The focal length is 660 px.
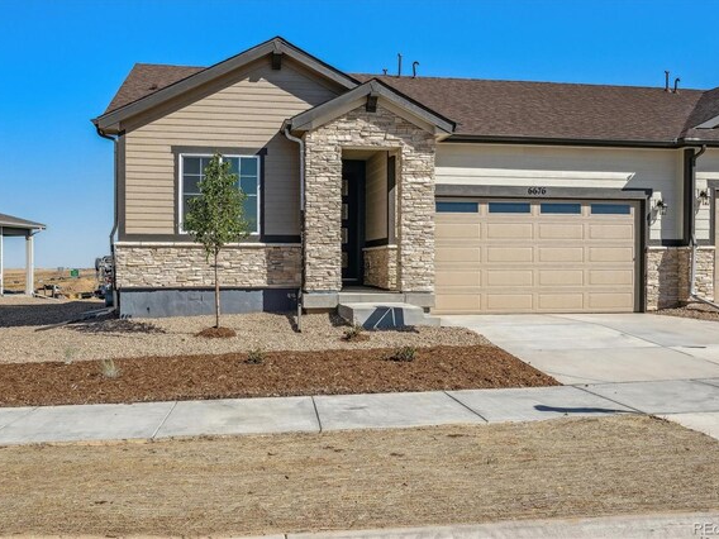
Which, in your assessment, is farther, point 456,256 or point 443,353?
point 456,256

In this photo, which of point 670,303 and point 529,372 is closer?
point 529,372

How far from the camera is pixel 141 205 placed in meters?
13.8

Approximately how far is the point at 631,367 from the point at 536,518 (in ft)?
20.4

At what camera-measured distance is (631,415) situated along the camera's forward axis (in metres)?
7.13

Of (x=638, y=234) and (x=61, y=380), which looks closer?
(x=61, y=380)

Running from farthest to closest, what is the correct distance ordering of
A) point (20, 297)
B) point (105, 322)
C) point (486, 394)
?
point (20, 297) → point (105, 322) → point (486, 394)

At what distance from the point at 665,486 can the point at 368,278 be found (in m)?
11.1

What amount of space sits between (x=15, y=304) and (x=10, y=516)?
20.5 m

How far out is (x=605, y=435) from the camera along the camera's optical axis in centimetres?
635

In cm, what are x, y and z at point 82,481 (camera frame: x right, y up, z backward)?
(-211, -162, -508)

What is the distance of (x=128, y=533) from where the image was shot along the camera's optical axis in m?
4.12

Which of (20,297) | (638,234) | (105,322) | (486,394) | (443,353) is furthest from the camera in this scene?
(20,297)

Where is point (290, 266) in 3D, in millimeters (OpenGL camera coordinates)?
(-1481, 68, -14228)

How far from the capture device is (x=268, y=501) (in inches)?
183

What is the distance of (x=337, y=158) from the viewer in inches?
530

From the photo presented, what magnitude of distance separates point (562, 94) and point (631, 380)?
36.5 feet

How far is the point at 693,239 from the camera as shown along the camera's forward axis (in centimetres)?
1551

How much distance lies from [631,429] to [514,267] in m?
8.88

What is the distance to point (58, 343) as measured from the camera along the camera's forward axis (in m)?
11.3

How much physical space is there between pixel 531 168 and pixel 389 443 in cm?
1057

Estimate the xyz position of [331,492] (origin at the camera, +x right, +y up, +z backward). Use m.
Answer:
(-0.21, -1.62, -4.80)

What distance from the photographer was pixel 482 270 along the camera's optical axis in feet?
49.6
